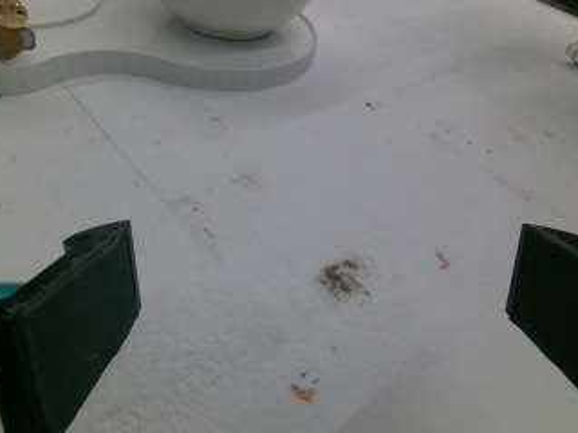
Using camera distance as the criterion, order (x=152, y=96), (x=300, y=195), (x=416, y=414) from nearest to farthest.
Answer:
(x=416, y=414) → (x=300, y=195) → (x=152, y=96)

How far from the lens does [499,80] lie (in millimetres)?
360

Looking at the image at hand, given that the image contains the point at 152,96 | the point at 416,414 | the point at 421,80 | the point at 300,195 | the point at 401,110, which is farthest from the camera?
the point at 421,80

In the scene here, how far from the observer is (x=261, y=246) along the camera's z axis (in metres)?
0.18

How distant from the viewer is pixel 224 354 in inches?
5.69

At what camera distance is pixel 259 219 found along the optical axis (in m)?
0.19

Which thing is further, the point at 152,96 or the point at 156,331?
the point at 152,96

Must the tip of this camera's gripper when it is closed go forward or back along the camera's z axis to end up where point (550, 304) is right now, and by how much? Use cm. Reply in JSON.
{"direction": "back", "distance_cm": 2.9}

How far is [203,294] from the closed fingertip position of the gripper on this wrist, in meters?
0.07

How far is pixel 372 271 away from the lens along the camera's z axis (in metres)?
0.18

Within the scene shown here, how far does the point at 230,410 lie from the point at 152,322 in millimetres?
44

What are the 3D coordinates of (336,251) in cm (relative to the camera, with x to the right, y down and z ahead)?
(2.3, 1.7, 18.8)

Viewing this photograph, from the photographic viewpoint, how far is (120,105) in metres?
0.23

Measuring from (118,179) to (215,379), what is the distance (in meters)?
0.11

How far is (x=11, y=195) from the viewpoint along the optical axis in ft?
0.57

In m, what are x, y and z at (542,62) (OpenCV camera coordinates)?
(0.269, -0.164, 0.415)

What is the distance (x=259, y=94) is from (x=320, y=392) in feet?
0.65

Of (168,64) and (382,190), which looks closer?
(382,190)

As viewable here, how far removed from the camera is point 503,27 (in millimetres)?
471

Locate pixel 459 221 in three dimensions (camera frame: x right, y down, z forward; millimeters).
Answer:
(95, 2, 218)

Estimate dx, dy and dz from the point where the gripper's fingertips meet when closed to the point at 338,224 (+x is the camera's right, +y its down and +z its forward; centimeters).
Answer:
(1.7, -0.3, 8.6)

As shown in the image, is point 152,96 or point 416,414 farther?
point 152,96

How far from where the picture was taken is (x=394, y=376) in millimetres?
151

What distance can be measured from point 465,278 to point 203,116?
17.3 centimetres

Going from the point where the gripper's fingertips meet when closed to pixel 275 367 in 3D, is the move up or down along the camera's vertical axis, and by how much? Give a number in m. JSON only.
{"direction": "down", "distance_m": 0.048}

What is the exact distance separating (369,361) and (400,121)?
0.602 feet
